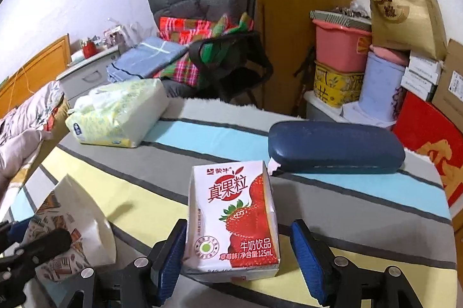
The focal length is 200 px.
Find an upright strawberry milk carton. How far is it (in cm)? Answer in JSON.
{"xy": [232, 218], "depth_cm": 10.7}
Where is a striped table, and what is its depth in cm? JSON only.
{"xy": [141, 206], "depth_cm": 15.8}
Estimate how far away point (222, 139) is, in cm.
21.4
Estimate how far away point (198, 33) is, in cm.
57.0
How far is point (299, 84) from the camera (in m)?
0.885
